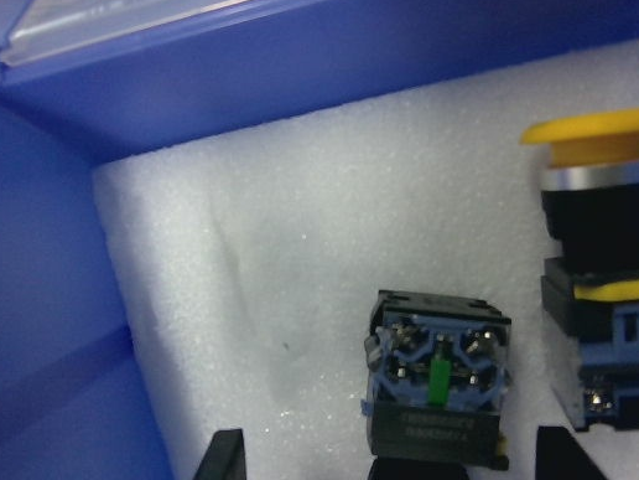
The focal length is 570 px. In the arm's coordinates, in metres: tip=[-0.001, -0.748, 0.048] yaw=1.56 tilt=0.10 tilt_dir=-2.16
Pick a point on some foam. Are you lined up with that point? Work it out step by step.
Foam: pixel (258, 238)
Where the gripper would land: (387, 450)
Offset right in the image ≈ -0.040 m
Offset up in the image ≈ 0.060 m
Image right, in the arm's axes = (cos(yaw), sin(yaw)) = (cos(1.56), sin(1.56)) = (0.011, 1.000)
Image up, in the arm's axes = (-sin(yaw), cos(yaw)) = (-1.000, 0.011)
Move = offset right · image right + offset up · image up = -0.040 · (0.011, 1.000) + 0.060 · (-1.000, 0.011) = (-0.060, -0.039) m
Target = tip + move = (-0.001, -0.748) + (-0.060, -0.039) = (-0.061, -0.787) m
Length of the move = √((-0.060)² + (-0.039)²) = 0.072 m
Lined up (within 0.02 m)? 0.072 ≥ 0.02, so no
